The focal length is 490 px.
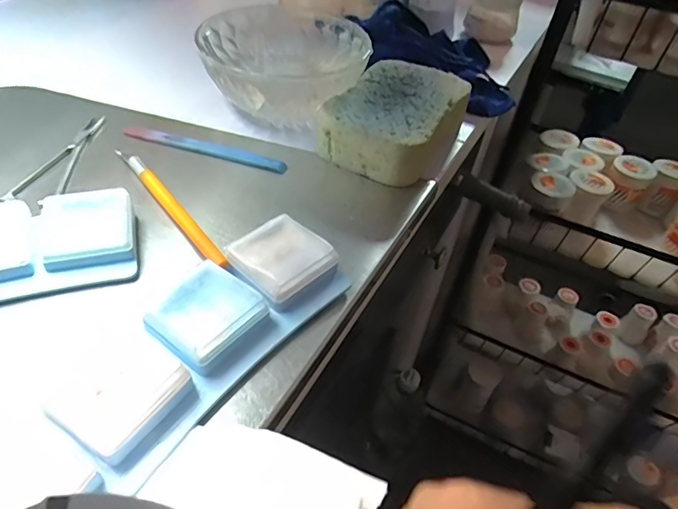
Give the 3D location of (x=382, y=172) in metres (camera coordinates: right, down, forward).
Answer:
(0.028, -0.052, 0.313)

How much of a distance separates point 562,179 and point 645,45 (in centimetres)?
20.0

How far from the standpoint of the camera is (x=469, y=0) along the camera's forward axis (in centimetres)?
50.4

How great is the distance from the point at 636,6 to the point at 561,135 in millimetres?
278

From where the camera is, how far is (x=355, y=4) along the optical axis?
484 millimetres

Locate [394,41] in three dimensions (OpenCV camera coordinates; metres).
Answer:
(0.046, -0.176, 0.406)

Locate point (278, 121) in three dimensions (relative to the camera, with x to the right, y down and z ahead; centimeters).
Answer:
(-4.5, -9.8, 36.2)

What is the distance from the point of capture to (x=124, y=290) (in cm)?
23.8

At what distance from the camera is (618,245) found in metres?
0.588

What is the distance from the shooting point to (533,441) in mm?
923

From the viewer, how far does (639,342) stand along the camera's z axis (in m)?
0.847

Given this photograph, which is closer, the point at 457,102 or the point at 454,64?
the point at 457,102

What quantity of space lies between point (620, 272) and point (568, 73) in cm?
38.6

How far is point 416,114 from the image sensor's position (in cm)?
32.5

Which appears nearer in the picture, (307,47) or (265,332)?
(265,332)

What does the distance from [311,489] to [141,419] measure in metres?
0.073

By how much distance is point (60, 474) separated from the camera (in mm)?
164

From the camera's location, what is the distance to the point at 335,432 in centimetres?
90.9

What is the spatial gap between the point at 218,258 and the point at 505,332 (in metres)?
0.720

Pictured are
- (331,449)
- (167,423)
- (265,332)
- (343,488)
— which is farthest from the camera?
(331,449)

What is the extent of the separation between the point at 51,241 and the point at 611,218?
698 mm

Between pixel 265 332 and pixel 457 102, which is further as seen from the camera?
pixel 457 102

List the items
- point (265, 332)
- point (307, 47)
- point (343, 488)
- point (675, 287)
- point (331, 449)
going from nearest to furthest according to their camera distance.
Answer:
point (343, 488)
point (265, 332)
point (307, 47)
point (675, 287)
point (331, 449)
